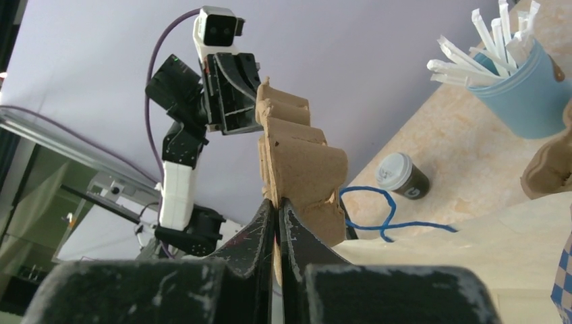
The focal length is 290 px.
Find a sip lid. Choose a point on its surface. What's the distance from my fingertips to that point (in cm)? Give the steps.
Where the fingertips would meet: at (278, 204), depth ≈ 14.9 cm
Sip lid: at (394, 170), depth ≈ 61.7 cm
Forward = object depth − fingertip depth = 61.7 − 14.9 = 46.8 cm
Right of the fingertips ≈ 23.3 cm
Down from the fingertips ≈ -0.7 cm
Distance = √(forward² + right² + down²) = √(46.8² + 23.3² + (-0.7)²) = 52.3 cm
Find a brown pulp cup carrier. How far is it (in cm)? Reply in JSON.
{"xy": [547, 179], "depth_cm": 41.6}
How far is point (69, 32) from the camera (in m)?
0.682
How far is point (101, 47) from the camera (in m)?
0.705
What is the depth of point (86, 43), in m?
0.698
